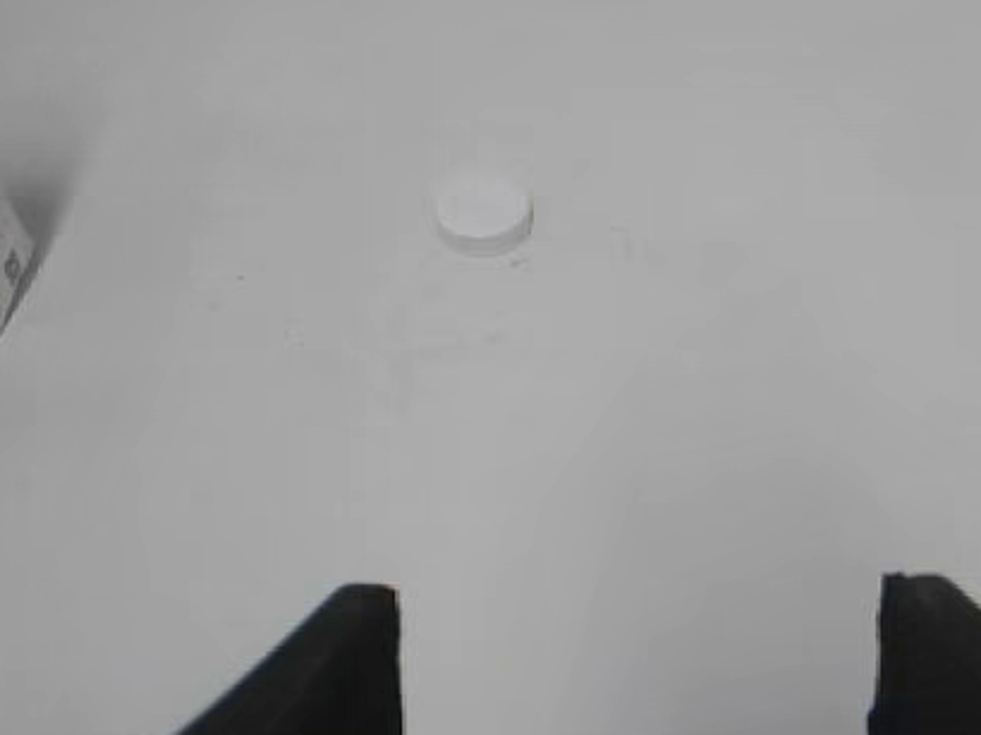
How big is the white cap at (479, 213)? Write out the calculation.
True span ≈ 3.8 cm
Edge pixels: (436, 213), (532, 213)
Apparent span = 532 - 436 = 96 px
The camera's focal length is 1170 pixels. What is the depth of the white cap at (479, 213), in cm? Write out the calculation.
Distance = focal length * true span / apparent span = 1170 * 3.8 / 96 = 46.3 cm
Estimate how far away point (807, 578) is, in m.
0.382
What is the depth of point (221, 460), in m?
0.400
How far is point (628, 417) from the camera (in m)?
0.418
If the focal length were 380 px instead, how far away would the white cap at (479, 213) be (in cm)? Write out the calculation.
Distance = focal length * true span / apparent span = 380 * 3.8 / 96 = 15.0 cm
